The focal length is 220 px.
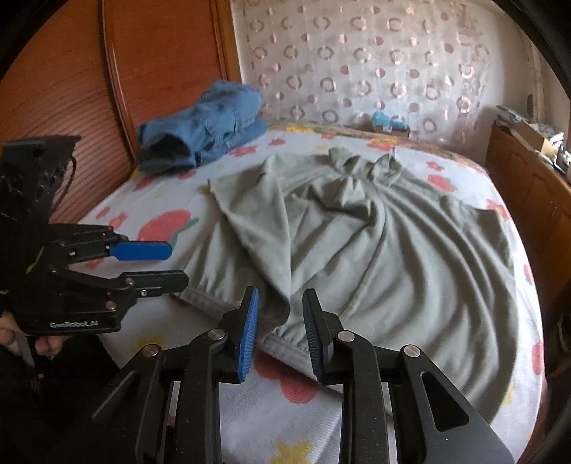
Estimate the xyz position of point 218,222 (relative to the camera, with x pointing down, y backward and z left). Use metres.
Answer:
(-0.014, -0.219, 0.062)

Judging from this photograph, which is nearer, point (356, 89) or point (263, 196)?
point (263, 196)

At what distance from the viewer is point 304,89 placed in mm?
1722

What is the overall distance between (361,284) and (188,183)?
28.7cm

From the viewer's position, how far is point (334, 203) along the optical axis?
21.2cm

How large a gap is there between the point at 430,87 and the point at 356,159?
1848 mm

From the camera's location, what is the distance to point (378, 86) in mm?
1429

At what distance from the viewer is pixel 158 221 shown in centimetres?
25.1

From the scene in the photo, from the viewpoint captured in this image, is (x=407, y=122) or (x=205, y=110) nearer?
(x=205, y=110)

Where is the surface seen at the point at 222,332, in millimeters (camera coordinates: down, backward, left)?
(38, -79, 23)

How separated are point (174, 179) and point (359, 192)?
295 millimetres

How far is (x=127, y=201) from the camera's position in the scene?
31.2 centimetres

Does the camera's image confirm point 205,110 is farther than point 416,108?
No

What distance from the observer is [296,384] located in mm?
109

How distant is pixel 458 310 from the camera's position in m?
0.118

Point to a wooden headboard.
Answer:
(160, 64)

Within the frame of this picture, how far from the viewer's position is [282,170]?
0.294 m

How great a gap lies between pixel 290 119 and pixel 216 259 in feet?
7.163
